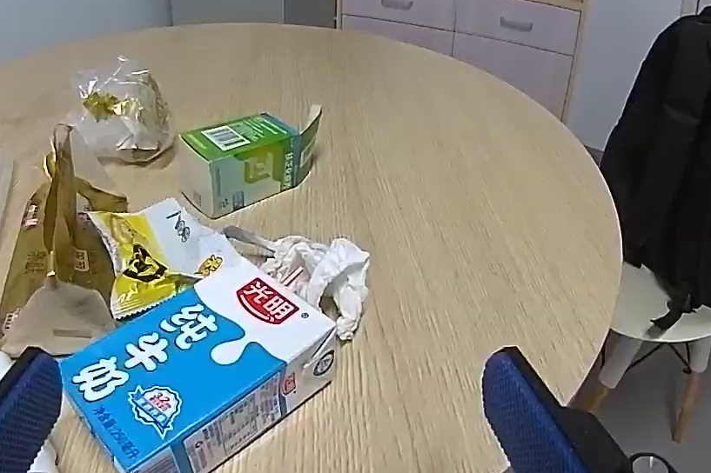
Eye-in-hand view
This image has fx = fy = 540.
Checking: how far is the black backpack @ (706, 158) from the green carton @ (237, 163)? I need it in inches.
26.7
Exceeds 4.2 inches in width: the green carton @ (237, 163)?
No
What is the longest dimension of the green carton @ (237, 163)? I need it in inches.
4.0
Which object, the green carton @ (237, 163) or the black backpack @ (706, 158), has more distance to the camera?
black backpack
